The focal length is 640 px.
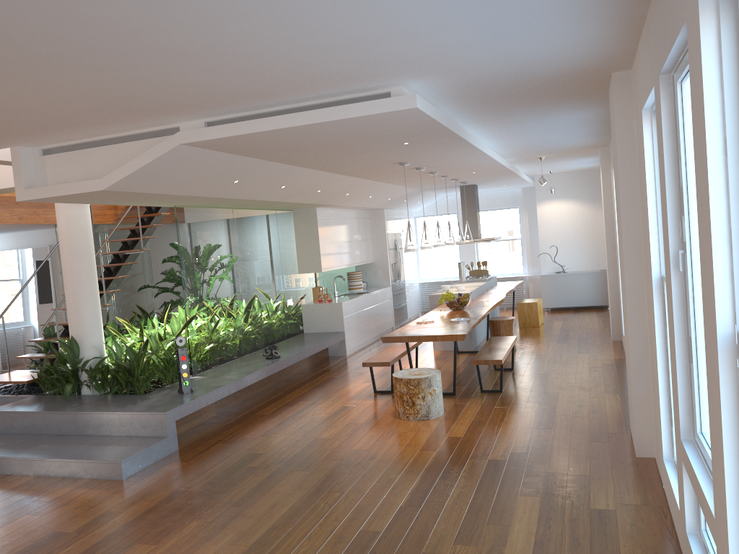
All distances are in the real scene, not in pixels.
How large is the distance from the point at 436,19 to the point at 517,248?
1120 cm

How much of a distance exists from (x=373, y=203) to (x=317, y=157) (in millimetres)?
4771

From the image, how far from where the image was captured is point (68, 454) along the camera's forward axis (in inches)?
209

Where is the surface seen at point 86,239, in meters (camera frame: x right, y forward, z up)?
(-2.92, 6.62, 0.38)

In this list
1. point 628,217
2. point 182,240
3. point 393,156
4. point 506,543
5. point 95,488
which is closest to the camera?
point 506,543

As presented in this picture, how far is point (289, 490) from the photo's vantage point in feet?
14.7

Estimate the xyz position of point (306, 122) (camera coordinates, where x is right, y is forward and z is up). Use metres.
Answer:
(-0.43, 4.36, 1.05)

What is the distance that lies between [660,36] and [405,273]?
10267mm

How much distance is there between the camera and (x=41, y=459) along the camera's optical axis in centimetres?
526

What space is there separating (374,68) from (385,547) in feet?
8.98

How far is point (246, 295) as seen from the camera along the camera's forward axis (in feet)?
27.2

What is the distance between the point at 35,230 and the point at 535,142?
8.17 meters

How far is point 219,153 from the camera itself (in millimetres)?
5236

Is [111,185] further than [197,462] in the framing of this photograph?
No

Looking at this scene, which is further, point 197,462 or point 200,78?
point 197,462

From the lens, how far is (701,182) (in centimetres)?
201

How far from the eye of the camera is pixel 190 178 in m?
5.55

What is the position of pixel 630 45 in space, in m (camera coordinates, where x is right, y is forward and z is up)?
(1.52, 3.74, 1.36)

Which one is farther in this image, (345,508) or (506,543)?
(345,508)

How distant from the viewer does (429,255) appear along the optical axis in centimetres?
1444

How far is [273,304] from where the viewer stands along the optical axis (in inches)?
354

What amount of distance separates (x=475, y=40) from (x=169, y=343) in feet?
17.1

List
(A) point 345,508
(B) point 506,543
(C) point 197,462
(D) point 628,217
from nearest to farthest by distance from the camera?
(B) point 506,543
(A) point 345,508
(D) point 628,217
(C) point 197,462
